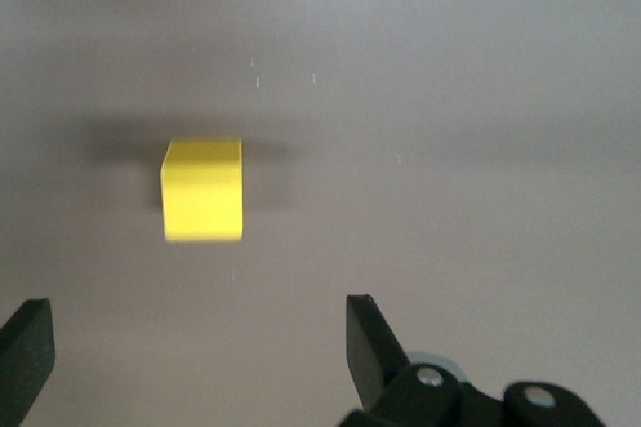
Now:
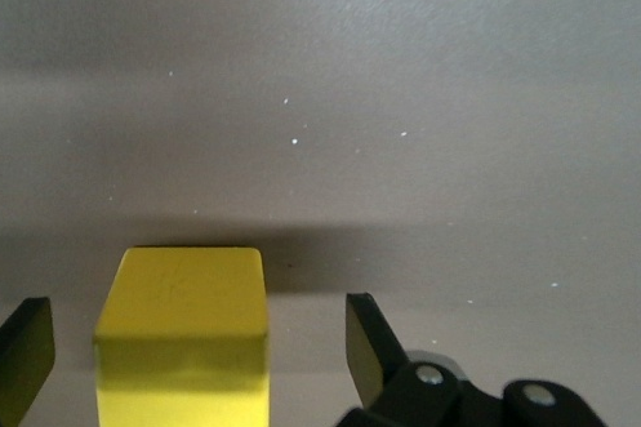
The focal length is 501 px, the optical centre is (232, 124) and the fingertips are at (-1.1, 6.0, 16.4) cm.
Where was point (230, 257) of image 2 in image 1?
[225, 143]
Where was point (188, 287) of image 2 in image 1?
[204, 160]
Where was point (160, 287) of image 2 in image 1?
[190, 159]
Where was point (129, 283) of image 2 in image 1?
[174, 157]
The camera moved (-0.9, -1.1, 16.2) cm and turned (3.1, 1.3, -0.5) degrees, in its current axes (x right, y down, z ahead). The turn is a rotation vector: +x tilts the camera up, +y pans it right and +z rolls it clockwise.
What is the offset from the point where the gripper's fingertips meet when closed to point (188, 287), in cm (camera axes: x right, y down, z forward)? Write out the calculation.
Same point in image 1: (204, 160)
Lens distortion: small
Without the rotation = (204, 160) rotated by (-3.1, -1.3, 0.5) degrees = (192, 187)
Shift in y = 187 - 287 = -100 px
Pixels from centre = 187 - 124 = 63 px
Depth = (focal length * move down - pixels from centre * move ahead) / shift = (501 * (-1.1) - 63 * 16.2) / (-100) = (-551.1 - 1020.6) / (-100) = -1571.7 / (-100) = 15.7 cm
Right of the camera = (x - centre x) * depth / focal length = (188 - 232) * 15.7 / 501 = -1.4 cm
Down from the camera = (y - centre y) * depth / focal length = (287 - 124) * 15.7 / 501 = 5.1 cm
From the fingertips = (right, down, depth) - fingertips = (-1.4, 5.1, 15.7) - (-1.1, 6.0, 16.4) = (-0.3, -0.9, -0.7) cm
Between the fingers? yes
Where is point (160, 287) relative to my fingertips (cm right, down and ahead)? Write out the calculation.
Same point in image 1: (190, 159)
Lens distortion: small
Without the rotation = (190, 159) rotated by (-3.1, -1.3, 0.5) degrees = (178, 186)
Shift in y = 186 - 287 = -101 px
Pixels from centre = 186 - 124 = 62 px
Depth = (focal length * move down - pixels from centre * move ahead) / shift = (501 * (-1.1) - 62 * 16.2) / (-101) = (-551.1 - 1004.4) / (-101) = -1555.5 / (-101) = 15.4 cm
Right of the camera = (x - centre x) * depth / focal length = (160 - 232) * 15.4 / 501 = -2.2 cm
Down from the camera = (y - centre y) * depth / focal length = (287 - 124) * 15.4 / 501 = 5.0 cm
From the fingertips = (right, down, depth) - fingertips = (-2.2, 5.0, 15.4) - (-1.1, 6.0, 16.4) = (-1.1, -1.0, -1.0) cm
Between the fingers? maybe
